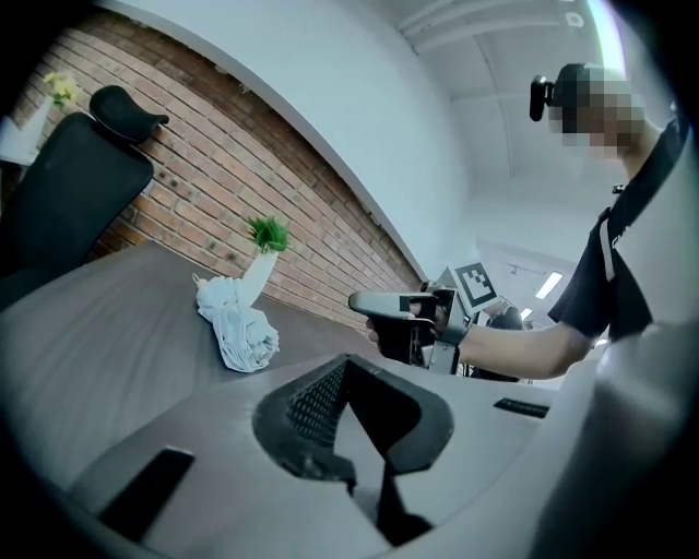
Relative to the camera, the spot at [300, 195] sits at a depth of 0.711 m.
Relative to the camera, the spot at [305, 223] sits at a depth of 0.765 m.
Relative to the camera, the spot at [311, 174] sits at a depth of 0.708 m.
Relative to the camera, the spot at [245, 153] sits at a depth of 0.511 m.
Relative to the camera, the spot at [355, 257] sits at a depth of 1.024 m.
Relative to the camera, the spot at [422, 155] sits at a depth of 0.941 m.
